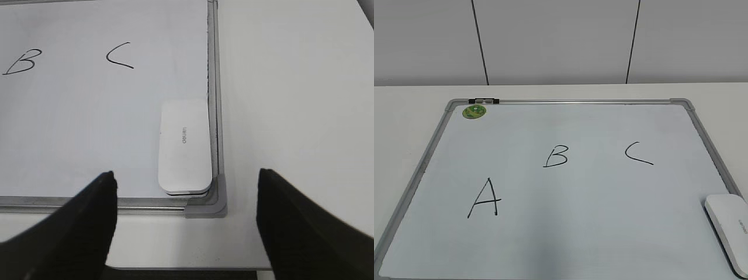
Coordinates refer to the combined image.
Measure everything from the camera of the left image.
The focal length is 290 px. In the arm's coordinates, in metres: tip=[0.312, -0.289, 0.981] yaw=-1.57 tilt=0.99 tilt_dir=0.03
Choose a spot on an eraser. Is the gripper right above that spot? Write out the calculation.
Eraser: at (185, 146)
Spot straight below the gripper: (192, 261)
Offset right in the image ≈ -0.005 m
Offset up in the image ≈ 0.127 m
Image right, in the arm's axes = (cos(yaw), sin(yaw)) = (cos(-1.57), sin(-1.57)) = (0.001, -1.000)
Image up, in the arm's axes = (-sin(yaw), cos(yaw)) = (1.000, 0.001)
Move = offset right × image right + offset up × image up = -0.005 × (0.001, -1.000) + 0.127 × (1.000, 0.001) = (0.127, 0.005) m
Goal = tip + move = (0.312, -0.289) + (0.127, 0.005) = (0.439, -0.284) m
Length of the move = √(0.127² + 0.005²) = 0.127 m
Lined up (within 0.02 m)? 0.127 ≥ 0.02, so no
